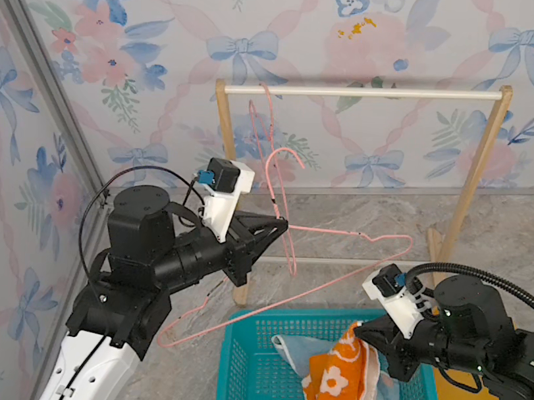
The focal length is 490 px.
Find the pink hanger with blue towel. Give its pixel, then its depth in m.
(261, 135), 1.143 m
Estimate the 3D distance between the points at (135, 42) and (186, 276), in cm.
61.5
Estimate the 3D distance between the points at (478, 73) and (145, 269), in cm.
82.1
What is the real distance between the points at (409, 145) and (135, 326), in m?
0.857
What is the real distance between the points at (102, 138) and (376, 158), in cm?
65.2
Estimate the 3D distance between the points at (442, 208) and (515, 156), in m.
0.217
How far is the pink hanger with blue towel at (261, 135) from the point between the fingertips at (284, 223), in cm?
53.8
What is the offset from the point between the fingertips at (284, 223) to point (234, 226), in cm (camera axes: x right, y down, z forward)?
-5.7, 0.7, -7.1
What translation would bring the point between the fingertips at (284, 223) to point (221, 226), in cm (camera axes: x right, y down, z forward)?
-6.9, 0.7, -8.5
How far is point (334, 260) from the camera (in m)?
1.106
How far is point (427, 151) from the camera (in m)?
1.185
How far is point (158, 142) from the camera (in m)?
1.156
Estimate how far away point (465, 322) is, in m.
0.550
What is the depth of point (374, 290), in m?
0.635
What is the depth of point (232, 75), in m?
1.028
